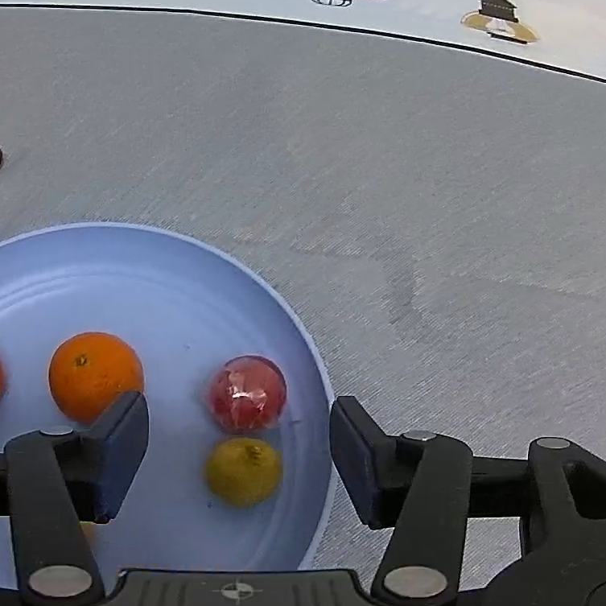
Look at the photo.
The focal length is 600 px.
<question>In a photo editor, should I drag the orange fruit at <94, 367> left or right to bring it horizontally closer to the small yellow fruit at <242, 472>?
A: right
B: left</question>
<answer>A: right</answer>
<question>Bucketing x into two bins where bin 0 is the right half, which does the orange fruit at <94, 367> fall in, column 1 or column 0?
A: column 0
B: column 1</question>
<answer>B: column 1</answer>
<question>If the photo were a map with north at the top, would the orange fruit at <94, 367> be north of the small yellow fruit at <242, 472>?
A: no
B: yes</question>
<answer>B: yes</answer>
